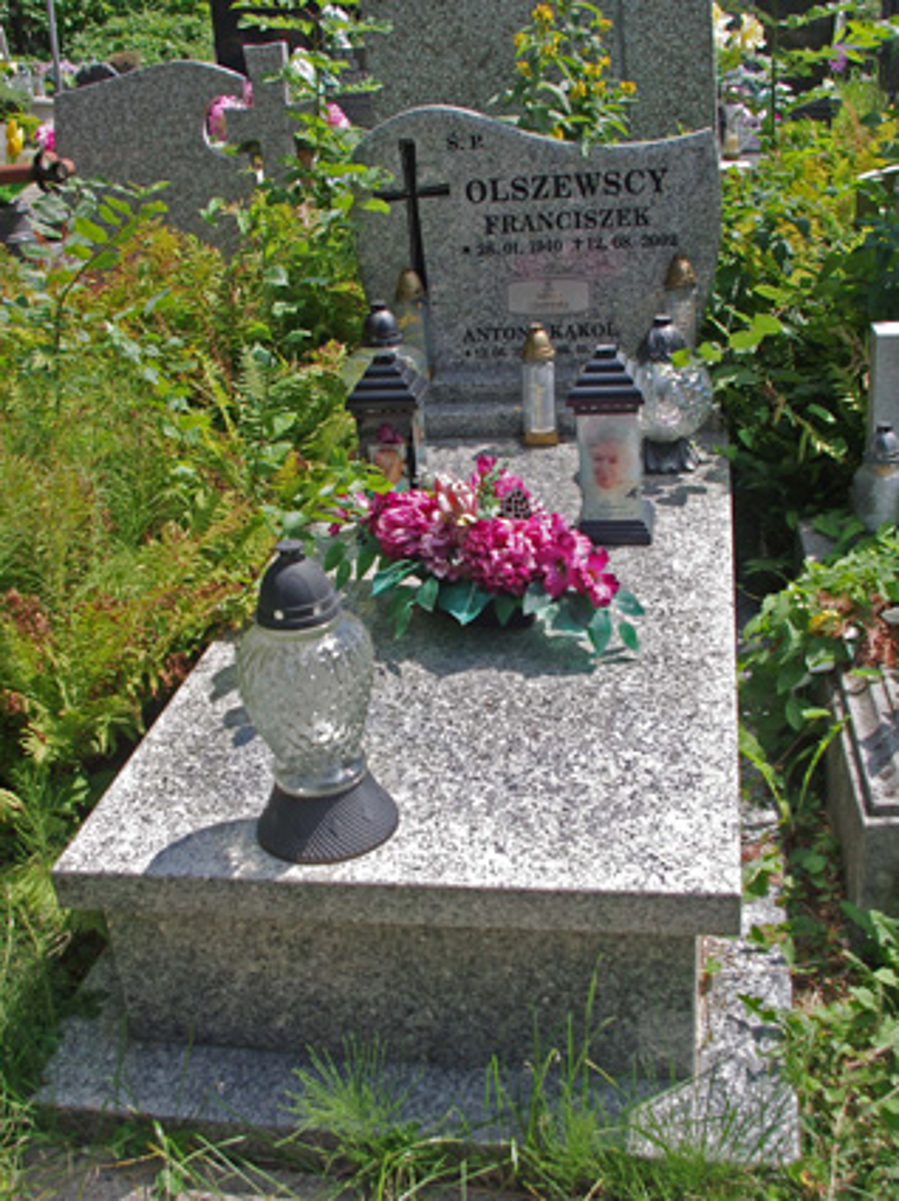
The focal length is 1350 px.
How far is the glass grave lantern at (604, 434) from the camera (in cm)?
248.5
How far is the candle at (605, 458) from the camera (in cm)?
248.5
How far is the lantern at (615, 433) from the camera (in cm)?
248.5
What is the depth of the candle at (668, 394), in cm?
276.3
